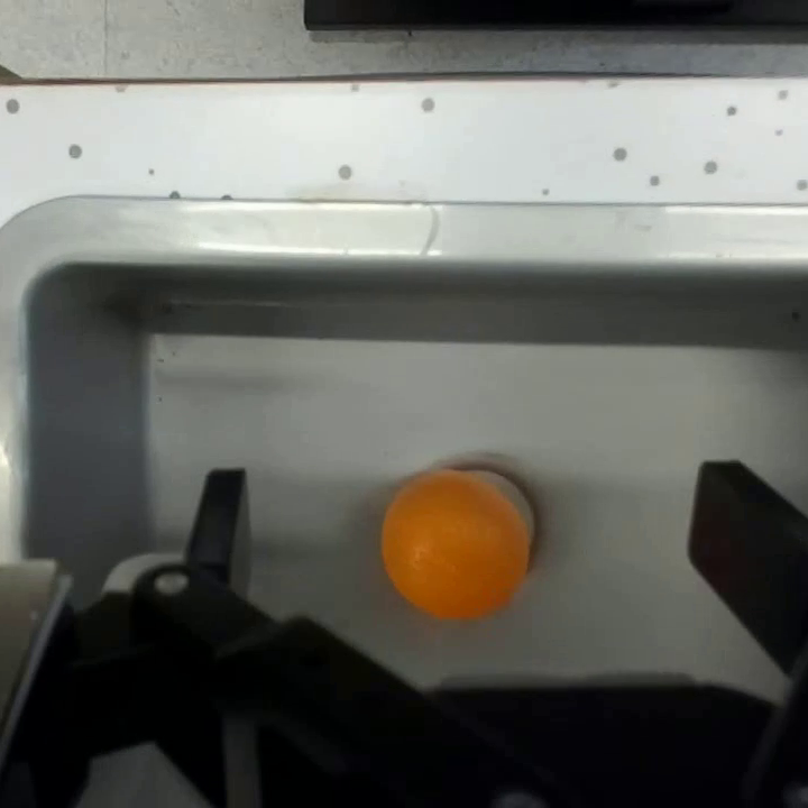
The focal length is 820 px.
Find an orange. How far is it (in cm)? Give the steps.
Location: (455, 549)
Endpoints: (382, 541), (533, 547)
Size in the image = sqrt((533 - 382)^2 + (547 - 541)^2) = 151 px
True size: about 3.9 cm
Depth = focal length * true size / size in the image = 820 * 3.9 / 151 = 21.2 cm
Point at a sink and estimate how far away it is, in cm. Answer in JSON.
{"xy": [313, 237], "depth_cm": 19.0}
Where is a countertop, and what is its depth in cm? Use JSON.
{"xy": [245, 145], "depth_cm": 19.0}
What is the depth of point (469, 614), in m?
0.21
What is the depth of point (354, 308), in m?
0.25
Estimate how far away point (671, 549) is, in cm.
24.9
